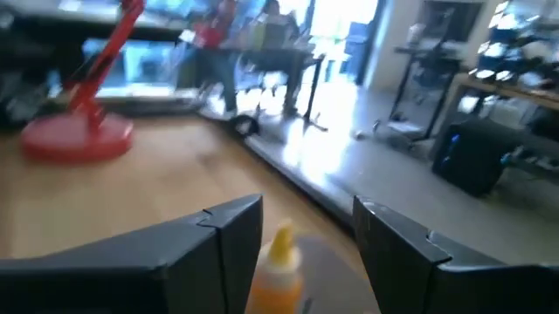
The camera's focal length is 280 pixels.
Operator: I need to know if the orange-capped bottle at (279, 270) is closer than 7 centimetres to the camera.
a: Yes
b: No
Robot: b
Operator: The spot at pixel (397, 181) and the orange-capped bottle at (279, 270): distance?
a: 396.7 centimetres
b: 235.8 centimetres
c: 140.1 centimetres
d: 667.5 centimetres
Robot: b
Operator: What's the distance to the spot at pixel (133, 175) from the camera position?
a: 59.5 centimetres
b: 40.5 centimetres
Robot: b
